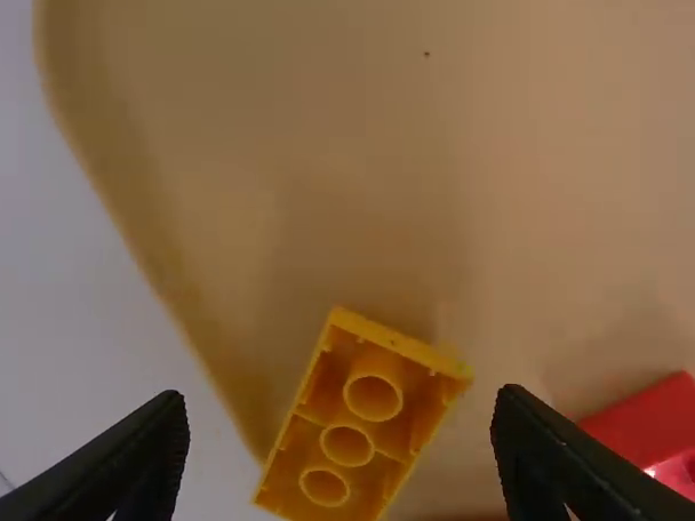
Prompt: If the red block seen at [654, 430] tows the yellow block seen at [348, 424] behind it, which way is the pair heading in the image, left or right?
A. right
B. left
Response: A

Prompt: If a sheet were pulled sideways across the picture so it covered the yellow block seen at [348, 424] before the red block seen at [654, 430], which side would it come from, right or left?
A. left
B. right
Response: A

